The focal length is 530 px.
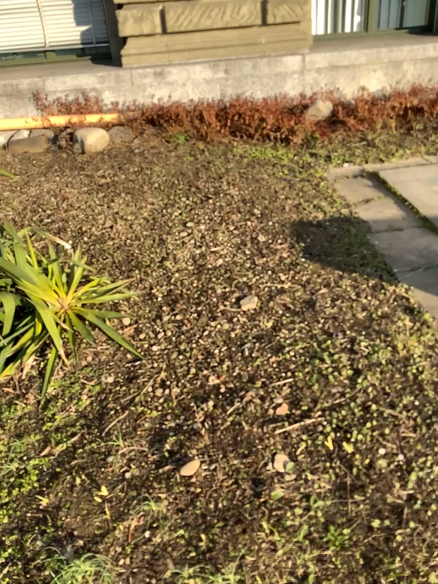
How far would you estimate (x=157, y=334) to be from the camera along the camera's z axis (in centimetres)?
224

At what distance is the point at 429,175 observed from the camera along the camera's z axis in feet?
12.3

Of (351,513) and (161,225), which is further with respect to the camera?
(161,225)

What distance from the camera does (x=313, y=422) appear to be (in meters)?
1.74

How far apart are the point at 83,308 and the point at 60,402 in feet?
1.50

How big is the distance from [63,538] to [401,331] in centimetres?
148

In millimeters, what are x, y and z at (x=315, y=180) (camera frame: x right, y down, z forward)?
(713, -822, 3913)

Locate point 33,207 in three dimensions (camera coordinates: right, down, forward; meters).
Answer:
(-1.26, -0.57, 3.63)

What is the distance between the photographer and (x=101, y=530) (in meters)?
1.48

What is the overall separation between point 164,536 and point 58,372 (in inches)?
34.0

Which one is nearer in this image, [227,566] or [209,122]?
[227,566]

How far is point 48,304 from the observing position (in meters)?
2.19

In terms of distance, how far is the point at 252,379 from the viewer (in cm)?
195

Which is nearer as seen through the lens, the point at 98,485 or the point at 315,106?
the point at 98,485

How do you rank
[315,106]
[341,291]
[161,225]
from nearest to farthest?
[341,291]
[161,225]
[315,106]

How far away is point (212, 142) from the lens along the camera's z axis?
4808mm

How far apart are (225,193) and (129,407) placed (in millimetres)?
2165

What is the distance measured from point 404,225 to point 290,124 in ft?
6.87

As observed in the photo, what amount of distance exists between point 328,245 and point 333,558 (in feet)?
6.09

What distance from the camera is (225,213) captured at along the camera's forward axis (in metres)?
3.39

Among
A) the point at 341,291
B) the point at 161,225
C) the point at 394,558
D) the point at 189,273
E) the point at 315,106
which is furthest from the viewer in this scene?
the point at 315,106

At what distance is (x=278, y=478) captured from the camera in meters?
1.56

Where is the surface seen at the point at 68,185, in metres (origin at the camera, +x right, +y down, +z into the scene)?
(-1.13, -0.80, 4.01)
